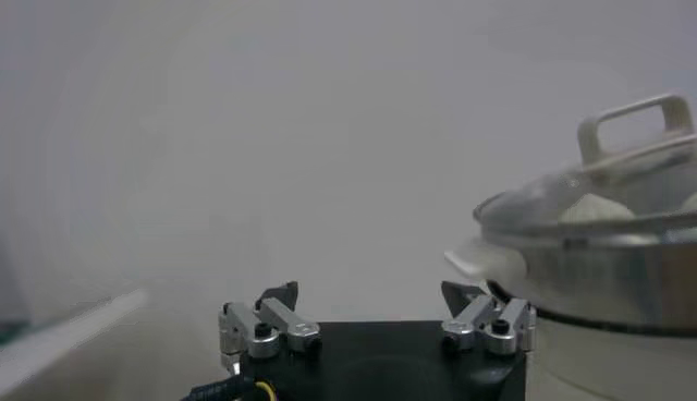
(1) What is the depth value of the spot at (210, 230)? Reply in plain English.
Solution: 61 centimeters.
(2) From the camera's point of view, how much farther is the spot at (469, 203) than the spot at (36, 369)? Reply in plain English.
Solution: by 30 centimeters
(3) Is the spot at (17, 349) farther from the camera than the spot at (609, 58)? True or false?
Solution: false
(4) If I'm looking through this camera, how far away is the spot at (10, 170)? Reply in plain English.
Solution: Estimated at 60 centimeters.
(5) Distance of the spot at (10, 170) relative to the spot at (36, 369)? Reply in plain English.
Solution: Straight line: 45 centimeters.
(6) Could you estimate how far the spot at (246, 48) is from the camera? Reply in plain English.
Solution: 60 centimeters or so.
